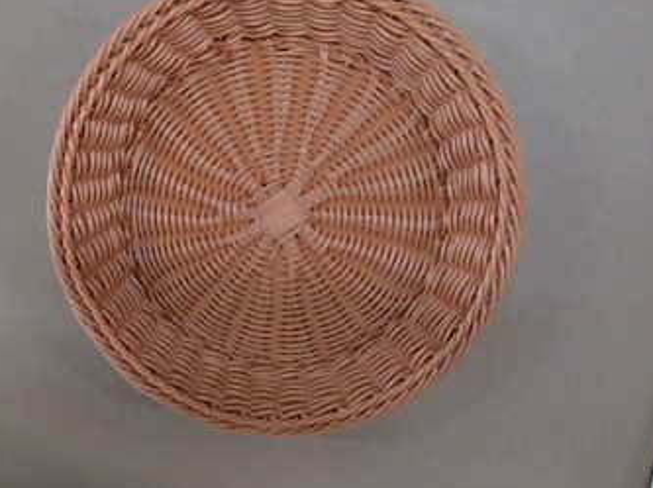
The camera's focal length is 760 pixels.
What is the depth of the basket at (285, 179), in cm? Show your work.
Real size ≈ 29.0 cm
Edge pixels: (50, 197), (520, 197)
Size in the image = 520 − 50 = 470 px
Distance from the camera = focal length × real size ÷ size in the image = 760 × 29.0 ÷ 470 = 46.9 cm
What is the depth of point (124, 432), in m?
0.586
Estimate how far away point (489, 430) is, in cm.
55.5
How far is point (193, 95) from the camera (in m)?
0.499
